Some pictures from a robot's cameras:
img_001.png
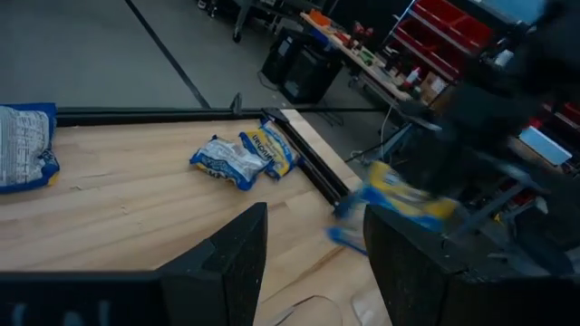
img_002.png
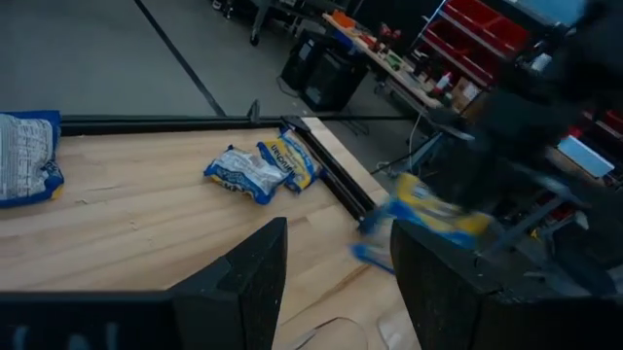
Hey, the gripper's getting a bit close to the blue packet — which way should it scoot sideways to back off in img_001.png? right
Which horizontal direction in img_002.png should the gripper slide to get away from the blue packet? right
